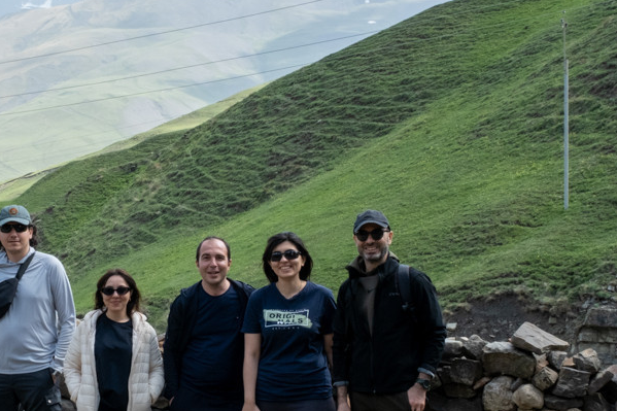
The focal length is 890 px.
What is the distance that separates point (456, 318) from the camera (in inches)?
868

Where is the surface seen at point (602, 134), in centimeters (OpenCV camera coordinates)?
(954, -229, 3097)

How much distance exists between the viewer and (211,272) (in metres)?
6.24

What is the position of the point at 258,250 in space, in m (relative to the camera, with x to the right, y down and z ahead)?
(-1.99, 1.78, 34.70)

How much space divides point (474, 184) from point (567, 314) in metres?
11.8

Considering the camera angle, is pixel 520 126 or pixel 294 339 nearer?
pixel 294 339

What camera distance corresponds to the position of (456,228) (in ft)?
92.8

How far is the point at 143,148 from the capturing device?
62.1 metres

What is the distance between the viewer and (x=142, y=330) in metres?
6.36

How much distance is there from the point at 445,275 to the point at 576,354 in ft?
62.5

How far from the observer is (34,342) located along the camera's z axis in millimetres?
6382

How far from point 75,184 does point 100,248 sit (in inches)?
546

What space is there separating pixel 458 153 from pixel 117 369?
3096cm

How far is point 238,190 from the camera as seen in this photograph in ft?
153

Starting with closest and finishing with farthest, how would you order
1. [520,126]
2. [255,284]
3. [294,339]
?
[294,339]
[255,284]
[520,126]

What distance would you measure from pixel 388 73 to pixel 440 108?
8226 millimetres

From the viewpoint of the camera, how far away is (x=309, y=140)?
4797 centimetres

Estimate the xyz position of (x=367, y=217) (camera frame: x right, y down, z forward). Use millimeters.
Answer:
(388, 87, 6109)

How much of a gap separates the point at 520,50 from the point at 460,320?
93.5 feet

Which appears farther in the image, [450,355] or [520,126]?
[520,126]

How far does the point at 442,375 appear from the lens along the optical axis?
633 centimetres

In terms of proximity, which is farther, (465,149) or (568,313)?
(465,149)

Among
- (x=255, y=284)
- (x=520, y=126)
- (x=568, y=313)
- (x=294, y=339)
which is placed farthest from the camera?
(x=520, y=126)
